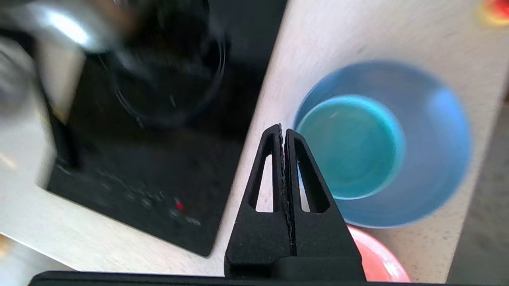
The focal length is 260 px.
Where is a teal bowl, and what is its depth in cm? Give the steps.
Location: (351, 147)
Edge pixels: (331, 97), (382, 189)
Size in the image = √((382 - 331)² + (189 - 97)²) = 105 px
Actual size ≈ 12.0 cm
Distance = focal length × actual size / size in the image = 260 × 12.0 / 105 = 29.7 cm
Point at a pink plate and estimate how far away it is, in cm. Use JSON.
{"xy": [374, 262], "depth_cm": 31.5}
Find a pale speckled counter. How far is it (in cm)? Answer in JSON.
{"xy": [342, 35], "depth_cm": 35.0}
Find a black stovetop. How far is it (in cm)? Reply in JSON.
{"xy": [159, 159], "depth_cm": 38.2}
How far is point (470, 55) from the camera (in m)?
0.319
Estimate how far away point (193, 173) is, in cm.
37.1
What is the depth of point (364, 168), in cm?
31.2
